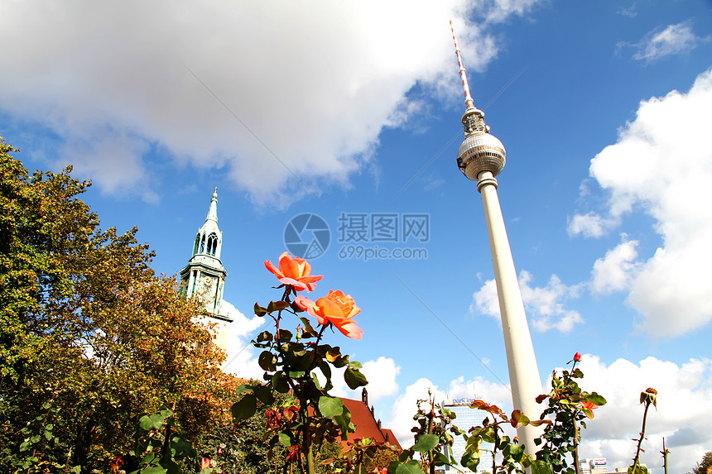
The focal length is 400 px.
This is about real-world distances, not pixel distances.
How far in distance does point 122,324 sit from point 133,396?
3.11 meters

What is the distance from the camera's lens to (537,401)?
211 cm

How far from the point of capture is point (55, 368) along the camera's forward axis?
47.8ft

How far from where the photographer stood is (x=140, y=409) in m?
13.8

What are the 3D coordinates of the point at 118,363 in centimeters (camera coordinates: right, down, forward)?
(-928, 495, 1548)

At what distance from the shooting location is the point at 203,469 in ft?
7.39

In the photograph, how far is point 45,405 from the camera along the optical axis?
4586 millimetres

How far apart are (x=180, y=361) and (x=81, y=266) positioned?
19.4 ft

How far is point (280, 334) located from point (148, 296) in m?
17.8

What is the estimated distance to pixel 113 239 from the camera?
58.6 feet

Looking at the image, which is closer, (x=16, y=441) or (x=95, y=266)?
(x=16, y=441)

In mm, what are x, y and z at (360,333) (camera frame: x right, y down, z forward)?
(15, 328, 1339)

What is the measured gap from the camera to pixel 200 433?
17359 mm

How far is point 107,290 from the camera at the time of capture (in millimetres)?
16500

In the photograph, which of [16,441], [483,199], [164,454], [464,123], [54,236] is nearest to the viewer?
[164,454]

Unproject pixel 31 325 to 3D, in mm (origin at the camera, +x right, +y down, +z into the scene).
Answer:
(-12346, 3366, 15039)

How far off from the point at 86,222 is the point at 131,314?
4924mm

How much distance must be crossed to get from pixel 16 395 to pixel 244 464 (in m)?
13.0

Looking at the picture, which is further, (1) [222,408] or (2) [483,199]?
(2) [483,199]

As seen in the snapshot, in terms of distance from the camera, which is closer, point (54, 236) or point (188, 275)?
point (54, 236)

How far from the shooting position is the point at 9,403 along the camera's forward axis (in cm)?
1493

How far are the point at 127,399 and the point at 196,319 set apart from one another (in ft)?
19.2

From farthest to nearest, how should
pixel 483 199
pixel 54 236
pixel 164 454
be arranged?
1. pixel 483 199
2. pixel 54 236
3. pixel 164 454
